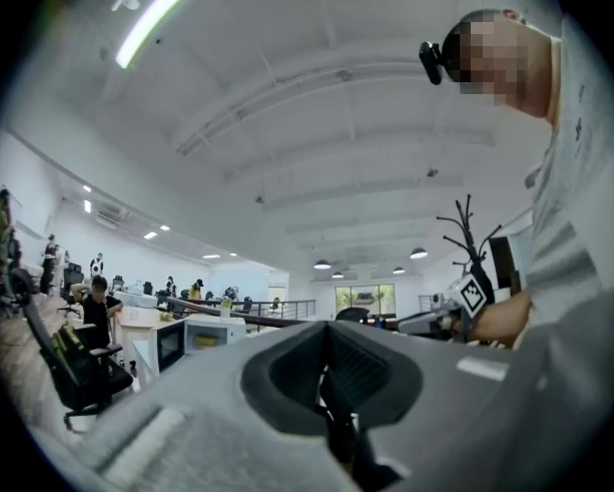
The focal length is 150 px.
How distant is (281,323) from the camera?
4.068 ft

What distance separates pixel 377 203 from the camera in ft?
13.438

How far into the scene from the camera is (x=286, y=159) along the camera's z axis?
2716 millimetres

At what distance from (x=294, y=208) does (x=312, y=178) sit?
4.287 ft

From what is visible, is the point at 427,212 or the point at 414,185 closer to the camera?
the point at 414,185

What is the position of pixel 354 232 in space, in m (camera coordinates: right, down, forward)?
(1.814, -0.507, 5.628)

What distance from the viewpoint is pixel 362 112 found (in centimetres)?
178.4

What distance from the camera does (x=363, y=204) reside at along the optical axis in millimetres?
4217

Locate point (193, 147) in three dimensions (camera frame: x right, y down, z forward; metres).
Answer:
(-2.053, -1.741, 2.097)

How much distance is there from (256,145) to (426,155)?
3.392m

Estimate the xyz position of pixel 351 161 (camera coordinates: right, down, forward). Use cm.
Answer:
(90.2, -177.3, 283.8)

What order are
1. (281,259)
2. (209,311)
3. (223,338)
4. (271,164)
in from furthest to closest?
(281,259) → (271,164) → (209,311) → (223,338)

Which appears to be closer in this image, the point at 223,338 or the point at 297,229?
the point at 223,338

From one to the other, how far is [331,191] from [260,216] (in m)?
2.251

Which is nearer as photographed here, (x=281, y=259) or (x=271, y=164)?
(x=271, y=164)

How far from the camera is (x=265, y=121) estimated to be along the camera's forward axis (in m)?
1.990

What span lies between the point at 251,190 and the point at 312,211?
192.0 centimetres

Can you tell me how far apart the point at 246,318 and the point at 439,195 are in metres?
5.258

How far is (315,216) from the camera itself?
5.023 m

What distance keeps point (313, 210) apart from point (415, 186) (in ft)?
9.761

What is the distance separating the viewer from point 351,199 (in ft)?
13.185

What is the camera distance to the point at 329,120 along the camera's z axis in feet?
6.512

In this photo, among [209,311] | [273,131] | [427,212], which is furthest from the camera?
[427,212]
